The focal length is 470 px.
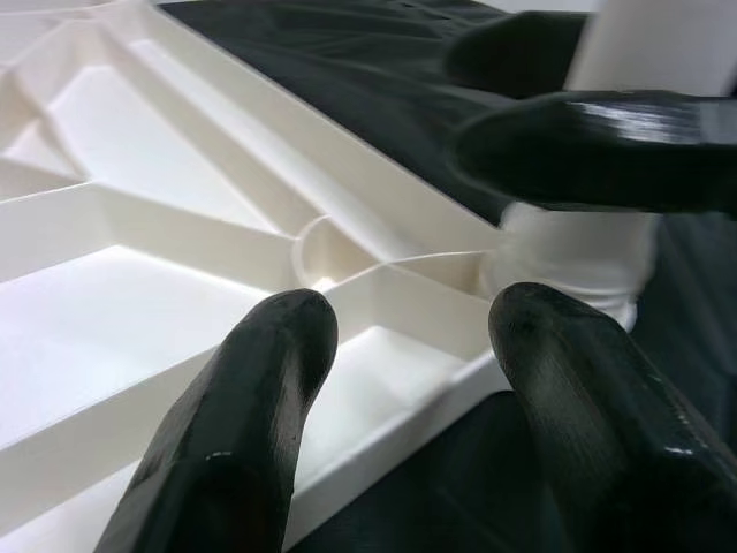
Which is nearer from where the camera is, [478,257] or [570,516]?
[570,516]

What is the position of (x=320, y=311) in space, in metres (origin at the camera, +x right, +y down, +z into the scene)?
(-0.010, 0.007, 0.092)

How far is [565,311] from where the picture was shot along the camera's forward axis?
0.257 feet

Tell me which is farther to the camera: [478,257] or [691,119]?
[478,257]

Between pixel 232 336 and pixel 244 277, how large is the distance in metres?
0.11

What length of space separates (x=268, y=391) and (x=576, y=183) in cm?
6.3

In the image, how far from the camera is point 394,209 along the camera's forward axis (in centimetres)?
20.6

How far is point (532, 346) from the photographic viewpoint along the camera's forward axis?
0.08m

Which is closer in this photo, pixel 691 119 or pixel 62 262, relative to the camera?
pixel 691 119

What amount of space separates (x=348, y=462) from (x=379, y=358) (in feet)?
0.15

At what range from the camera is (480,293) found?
154 millimetres

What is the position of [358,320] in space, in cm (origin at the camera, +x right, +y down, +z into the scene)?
(-0.5, 1.6, 16.3)

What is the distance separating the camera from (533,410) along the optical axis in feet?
0.26

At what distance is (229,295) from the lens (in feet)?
0.59

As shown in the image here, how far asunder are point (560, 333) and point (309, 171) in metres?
0.18

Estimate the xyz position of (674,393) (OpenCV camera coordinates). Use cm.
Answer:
(4.1, 1.6, 6.3)

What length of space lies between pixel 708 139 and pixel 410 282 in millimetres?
96

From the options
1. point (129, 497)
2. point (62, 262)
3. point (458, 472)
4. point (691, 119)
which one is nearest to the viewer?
point (129, 497)

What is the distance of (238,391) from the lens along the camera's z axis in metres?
0.06

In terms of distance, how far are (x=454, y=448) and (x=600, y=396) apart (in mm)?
78

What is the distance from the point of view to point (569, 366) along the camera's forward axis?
0.07 meters

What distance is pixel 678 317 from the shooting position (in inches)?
7.99

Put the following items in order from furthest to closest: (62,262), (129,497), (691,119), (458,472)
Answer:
1. (62,262)
2. (458,472)
3. (691,119)
4. (129,497)
